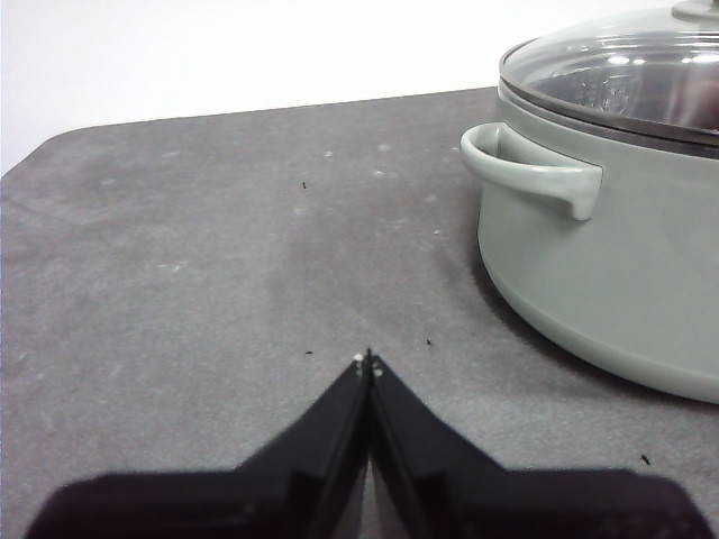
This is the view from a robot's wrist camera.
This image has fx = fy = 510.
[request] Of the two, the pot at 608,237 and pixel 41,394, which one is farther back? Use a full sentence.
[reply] Out of the pot at 608,237 and pixel 41,394, the one further from the camera is pixel 41,394.
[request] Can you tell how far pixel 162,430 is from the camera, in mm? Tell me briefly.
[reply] The camera sees pixel 162,430 at a depth of 266 mm.
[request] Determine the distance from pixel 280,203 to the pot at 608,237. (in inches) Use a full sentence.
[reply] The Euclidean distance from pixel 280,203 to the pot at 608,237 measures 12.7 in.
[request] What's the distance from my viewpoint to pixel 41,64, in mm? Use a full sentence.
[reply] The estimated depth of pixel 41,64 from the camera is 688 mm.
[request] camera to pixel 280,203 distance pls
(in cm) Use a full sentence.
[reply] Relative to the camera, pixel 280,203 sits at a depth of 48.1 cm.
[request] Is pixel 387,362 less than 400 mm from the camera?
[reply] yes
